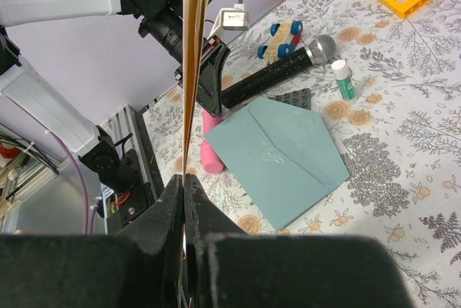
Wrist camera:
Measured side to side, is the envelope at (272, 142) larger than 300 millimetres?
no
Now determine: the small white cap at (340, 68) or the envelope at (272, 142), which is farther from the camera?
the envelope
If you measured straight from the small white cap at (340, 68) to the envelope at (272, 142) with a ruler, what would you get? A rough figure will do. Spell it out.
one hundred forty-nine millimetres
